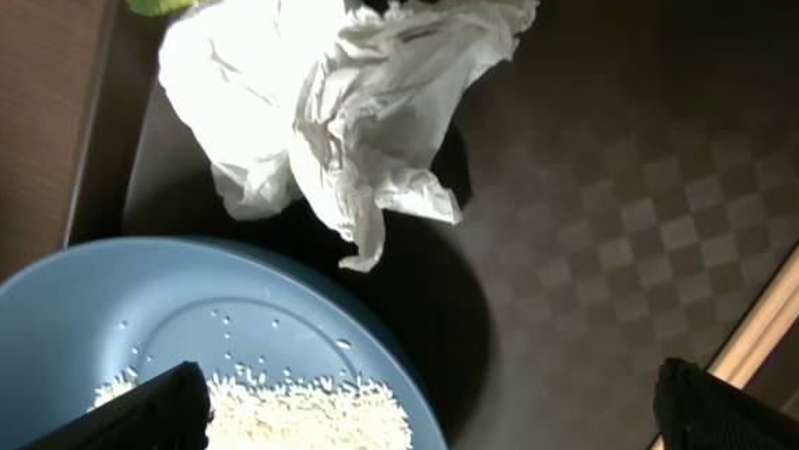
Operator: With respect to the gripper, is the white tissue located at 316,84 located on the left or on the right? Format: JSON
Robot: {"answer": "left"}
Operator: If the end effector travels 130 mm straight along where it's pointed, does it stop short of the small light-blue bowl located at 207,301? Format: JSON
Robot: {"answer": false}
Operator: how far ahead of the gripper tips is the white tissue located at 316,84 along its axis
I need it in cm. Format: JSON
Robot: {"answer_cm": 8.3}
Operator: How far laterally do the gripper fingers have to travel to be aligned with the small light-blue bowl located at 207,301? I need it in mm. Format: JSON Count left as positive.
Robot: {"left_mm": 99}
